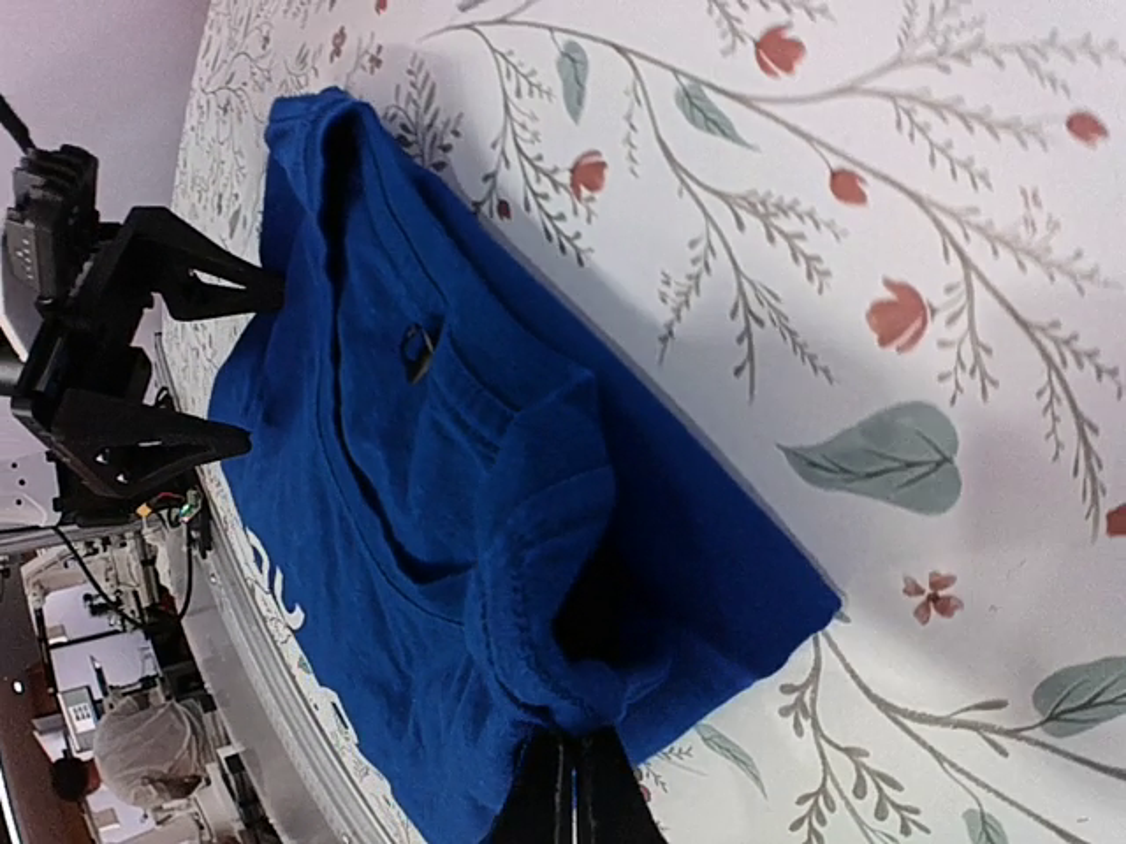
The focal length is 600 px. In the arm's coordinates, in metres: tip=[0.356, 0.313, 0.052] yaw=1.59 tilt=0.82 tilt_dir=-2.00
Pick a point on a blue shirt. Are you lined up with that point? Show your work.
Blue shirt: pixel (581, 607)
Going straight down, the gripper lands at: (696, 643)
Offset right in the image ≈ -0.022 m
Offset up in the image ≈ 0.007 m
Image right, in the arm's axes = (cos(yaw), sin(yaw)) = (cos(1.59), sin(1.59)) = (-0.019, 1.000)
Image up, in the arm's axes = (-sin(yaw), cos(yaw)) = (-1.000, -0.019)
Move = offset right × image right + offset up × image up = -0.022 × (-0.019, 1.000) + 0.007 × (-1.000, -0.019) = (-0.007, -0.022) m
Goal = tip + move = (0.356, 0.313) + (-0.007, -0.022) = (0.349, 0.291) m
Length of the move = √((-0.007)² + (-0.022)²) = 0.023 m
Lined up (within 0.02 m)? 0.023 ≥ 0.02, so no
